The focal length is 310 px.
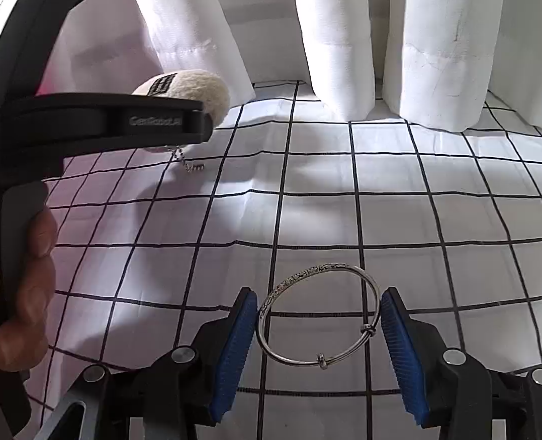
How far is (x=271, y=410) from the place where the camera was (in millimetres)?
119

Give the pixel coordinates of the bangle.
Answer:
(318, 317)

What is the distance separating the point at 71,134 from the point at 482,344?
0.19m

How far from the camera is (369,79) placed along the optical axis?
210mm

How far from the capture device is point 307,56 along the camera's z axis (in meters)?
0.23

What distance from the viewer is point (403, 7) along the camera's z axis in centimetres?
15.6

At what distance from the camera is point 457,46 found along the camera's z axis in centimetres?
15.3

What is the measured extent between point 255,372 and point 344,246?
0.08 m

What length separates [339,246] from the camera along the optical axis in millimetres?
166

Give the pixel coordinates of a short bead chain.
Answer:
(188, 164)

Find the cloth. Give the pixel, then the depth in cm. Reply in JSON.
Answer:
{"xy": [467, 234], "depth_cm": 15.6}

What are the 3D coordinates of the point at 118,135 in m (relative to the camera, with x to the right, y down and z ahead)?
(-0.052, -0.028, 0.092)

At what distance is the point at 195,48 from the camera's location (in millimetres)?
225

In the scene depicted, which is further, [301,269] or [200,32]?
[200,32]

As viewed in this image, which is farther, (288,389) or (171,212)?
(171,212)

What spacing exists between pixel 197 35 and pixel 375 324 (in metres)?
0.24

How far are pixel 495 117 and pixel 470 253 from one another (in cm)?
16.8

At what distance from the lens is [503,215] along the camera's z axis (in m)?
0.16

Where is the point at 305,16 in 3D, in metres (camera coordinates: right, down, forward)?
(0.020, -0.147, 0.188)

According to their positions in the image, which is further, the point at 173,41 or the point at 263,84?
the point at 263,84
